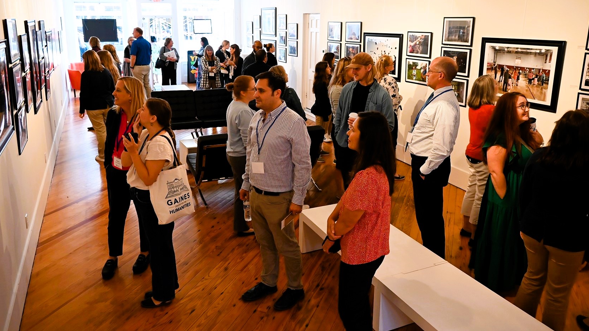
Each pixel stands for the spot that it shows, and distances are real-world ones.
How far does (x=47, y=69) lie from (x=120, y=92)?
15.1 ft

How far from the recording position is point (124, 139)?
9.86 feet

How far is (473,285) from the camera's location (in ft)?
10.4

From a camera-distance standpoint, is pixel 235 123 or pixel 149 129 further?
pixel 235 123

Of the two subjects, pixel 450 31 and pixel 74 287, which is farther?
pixel 450 31

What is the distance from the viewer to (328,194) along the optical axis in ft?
19.8

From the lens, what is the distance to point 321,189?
20.4 feet

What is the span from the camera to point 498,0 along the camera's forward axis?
555cm

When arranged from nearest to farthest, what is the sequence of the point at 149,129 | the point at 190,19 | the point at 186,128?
the point at 149,129, the point at 186,128, the point at 190,19

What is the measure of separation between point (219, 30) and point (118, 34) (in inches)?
145

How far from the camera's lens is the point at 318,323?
3.45 meters

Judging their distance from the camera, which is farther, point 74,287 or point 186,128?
point 186,128

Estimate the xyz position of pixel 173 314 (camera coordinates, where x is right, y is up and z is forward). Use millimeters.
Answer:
(-917, -1128, 3517)

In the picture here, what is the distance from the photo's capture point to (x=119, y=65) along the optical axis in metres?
11.3

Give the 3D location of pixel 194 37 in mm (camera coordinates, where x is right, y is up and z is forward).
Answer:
(-3703, 4737, 17229)

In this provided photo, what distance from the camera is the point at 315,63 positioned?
10.4 meters

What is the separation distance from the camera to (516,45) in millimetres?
5381

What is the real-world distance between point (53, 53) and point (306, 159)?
7.65 meters

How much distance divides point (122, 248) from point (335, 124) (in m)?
2.54

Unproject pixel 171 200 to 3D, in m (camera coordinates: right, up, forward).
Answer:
(-0.84, -0.24, 3.18)

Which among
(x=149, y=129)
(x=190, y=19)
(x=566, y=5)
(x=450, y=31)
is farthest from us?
(x=190, y=19)

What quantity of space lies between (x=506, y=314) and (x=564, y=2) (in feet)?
11.5

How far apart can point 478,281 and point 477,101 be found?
5.75 ft
